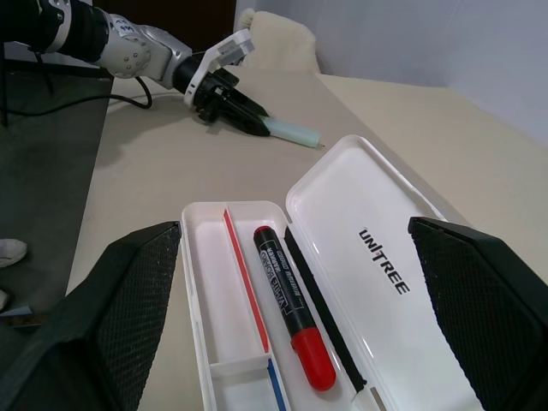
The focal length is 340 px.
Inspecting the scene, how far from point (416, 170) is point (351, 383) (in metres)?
0.34

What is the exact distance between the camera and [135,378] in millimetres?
69

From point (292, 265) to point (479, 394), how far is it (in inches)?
8.01

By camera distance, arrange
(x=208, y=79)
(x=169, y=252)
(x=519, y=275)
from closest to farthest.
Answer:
1. (x=519, y=275)
2. (x=169, y=252)
3. (x=208, y=79)

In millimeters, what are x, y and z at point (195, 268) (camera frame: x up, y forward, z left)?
(-48, 258, 55)

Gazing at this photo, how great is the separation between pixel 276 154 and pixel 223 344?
250 millimetres

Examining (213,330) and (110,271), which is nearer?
(110,271)

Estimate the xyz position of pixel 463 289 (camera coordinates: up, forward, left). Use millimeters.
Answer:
(-19, 76, -44)

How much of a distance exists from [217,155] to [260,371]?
0.796 ft

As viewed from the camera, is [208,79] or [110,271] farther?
[208,79]

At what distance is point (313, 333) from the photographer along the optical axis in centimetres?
21.7

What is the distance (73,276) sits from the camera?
228 mm

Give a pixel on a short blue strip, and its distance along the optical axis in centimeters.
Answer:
(276, 387), 20.0 centimeters

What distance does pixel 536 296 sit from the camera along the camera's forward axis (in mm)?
61

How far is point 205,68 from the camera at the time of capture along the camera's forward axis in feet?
1.33

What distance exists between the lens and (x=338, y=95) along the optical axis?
646 mm

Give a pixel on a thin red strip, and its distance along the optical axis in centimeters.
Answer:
[246, 277], 24.9 centimeters

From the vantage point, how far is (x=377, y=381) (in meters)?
0.20

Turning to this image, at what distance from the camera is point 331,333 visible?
22.9 centimetres
